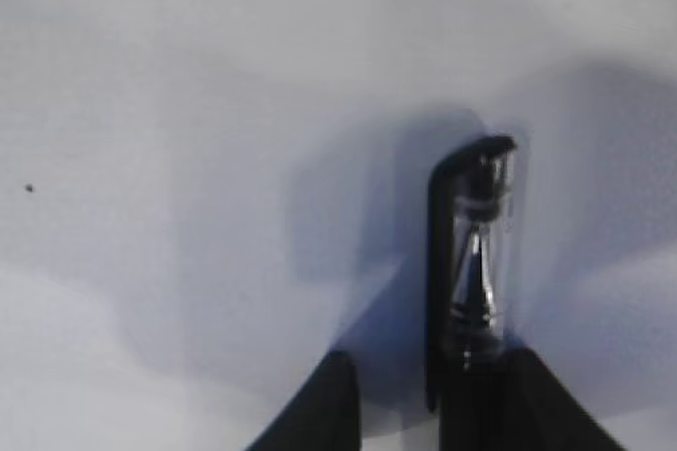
Operator: The gripper tips — how far from the pen at [475, 273] in centimeters? Format: JSON
Robot: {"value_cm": 2.7}
